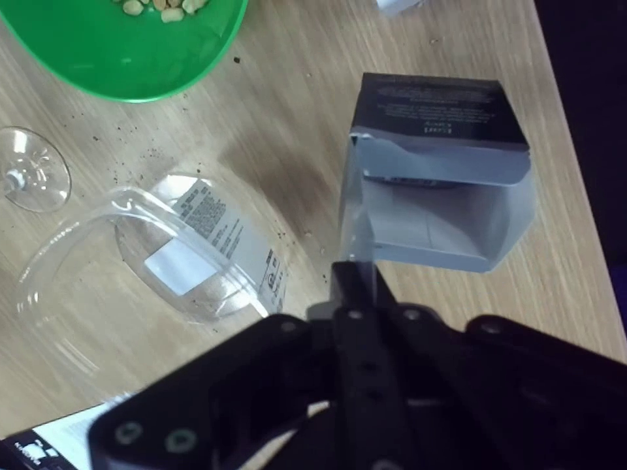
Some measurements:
<question>Kindly provide the distance between point (575, 219) and point (205, 358). Answer in mm. Roughly is fine. Tell me briefly.</question>
<answer>Roughly 341 mm in a straight line.</answer>
<question>Need depth of point (180, 320) from the camera. Answer in mm. Roughly is fine. Tell me briefly.</question>
<answer>That's 469 mm.</answer>
<question>Estimate depth: point (226, 140). Answer in mm. Roughly is fine. Tell me briefly.</question>
<answer>About 362 mm from the camera.</answer>
<question>Work out how far point (17, 224) is from point (594, 397). Answer in mm. Roughly is fine. Tell me briefly.</question>
<answer>It comes to 474 mm.</answer>
<question>Identify whichever of point (575, 219) and point (63, 418) lies farther from the camera. Tell me briefly.</question>
<answer>The farther one is point (63, 418).</answer>
<question>Estimate the distance from the camera to point (594, 397). Answer in mm. Roughly is fine. Tell me briefly.</question>
<answer>105 mm or so.</answer>
<question>Give the depth of point (17, 224) relative to the camera. Answer in mm. Roughly is fine. Tell me briefly.</question>
<answer>433 mm.</answer>
